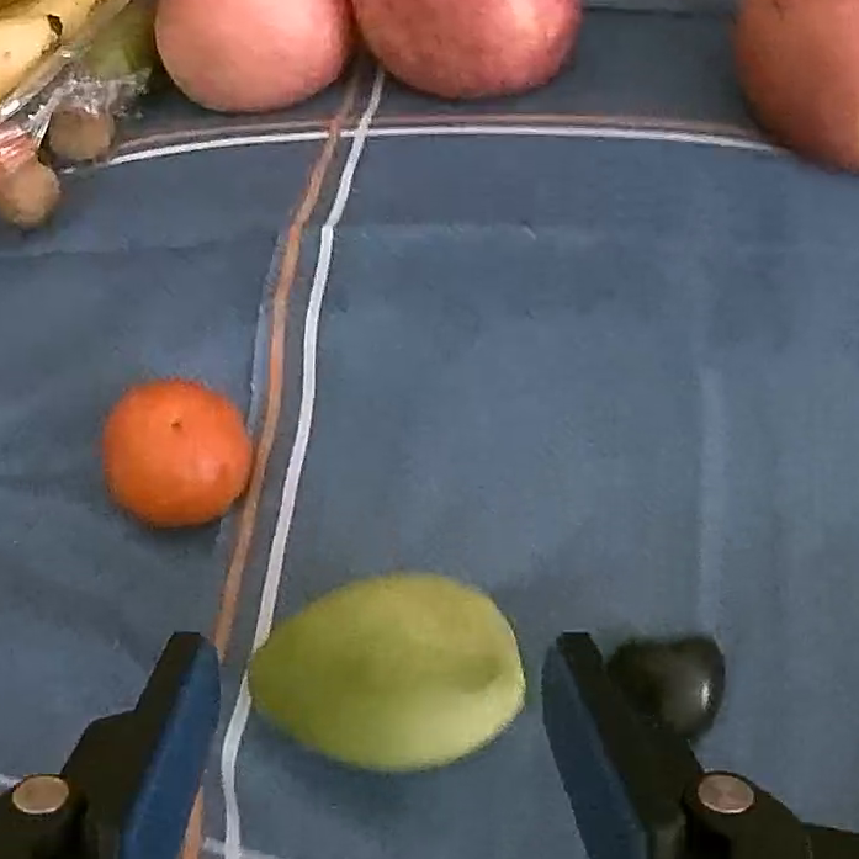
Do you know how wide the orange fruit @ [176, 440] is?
~37 millimeters

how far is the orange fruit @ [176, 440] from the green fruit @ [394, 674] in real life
~87 millimeters

